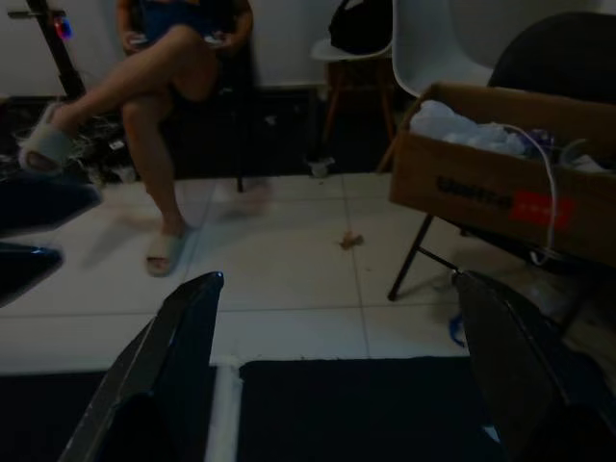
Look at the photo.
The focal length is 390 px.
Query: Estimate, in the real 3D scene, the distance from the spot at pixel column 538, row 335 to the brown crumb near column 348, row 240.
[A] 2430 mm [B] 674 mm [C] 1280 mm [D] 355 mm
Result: C
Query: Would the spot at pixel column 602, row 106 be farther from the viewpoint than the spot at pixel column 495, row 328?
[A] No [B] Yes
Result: B
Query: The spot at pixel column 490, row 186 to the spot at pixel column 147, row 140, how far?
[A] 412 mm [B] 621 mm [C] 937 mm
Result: C
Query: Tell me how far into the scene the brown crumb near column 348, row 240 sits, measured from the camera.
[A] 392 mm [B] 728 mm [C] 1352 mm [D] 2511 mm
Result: C
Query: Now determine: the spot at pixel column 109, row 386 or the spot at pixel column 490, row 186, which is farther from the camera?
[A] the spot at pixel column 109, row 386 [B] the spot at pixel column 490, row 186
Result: B
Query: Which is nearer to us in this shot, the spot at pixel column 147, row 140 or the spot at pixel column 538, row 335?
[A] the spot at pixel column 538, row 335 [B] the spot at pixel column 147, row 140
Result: A
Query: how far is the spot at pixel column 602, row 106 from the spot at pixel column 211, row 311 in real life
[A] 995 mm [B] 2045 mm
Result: A
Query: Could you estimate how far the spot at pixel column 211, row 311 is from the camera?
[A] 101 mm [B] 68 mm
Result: A
